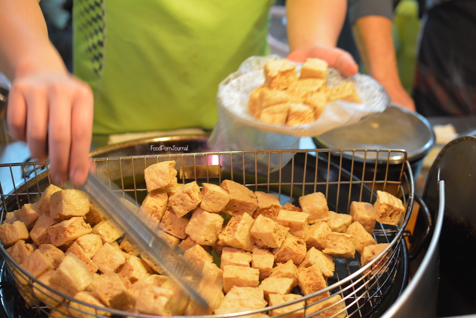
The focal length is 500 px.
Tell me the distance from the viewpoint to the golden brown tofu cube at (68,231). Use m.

0.409 metres

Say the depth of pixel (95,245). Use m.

0.415 metres

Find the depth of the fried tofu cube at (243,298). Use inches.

14.9 inches

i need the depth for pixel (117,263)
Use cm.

40.2 centimetres

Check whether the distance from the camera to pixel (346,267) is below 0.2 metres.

No

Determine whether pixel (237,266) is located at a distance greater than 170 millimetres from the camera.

Yes

